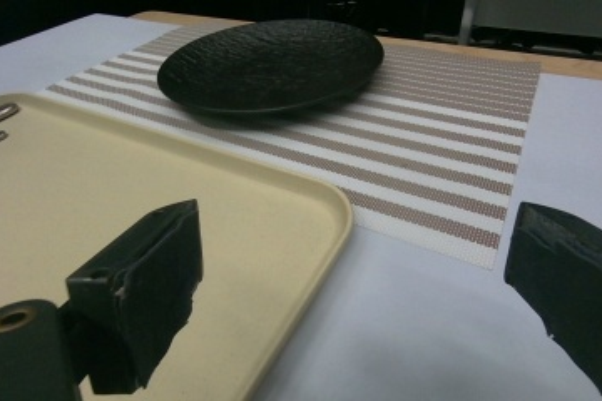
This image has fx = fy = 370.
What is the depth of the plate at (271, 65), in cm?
33.1
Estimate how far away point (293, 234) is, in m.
0.202
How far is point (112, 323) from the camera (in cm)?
6.0
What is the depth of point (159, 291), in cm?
7.0
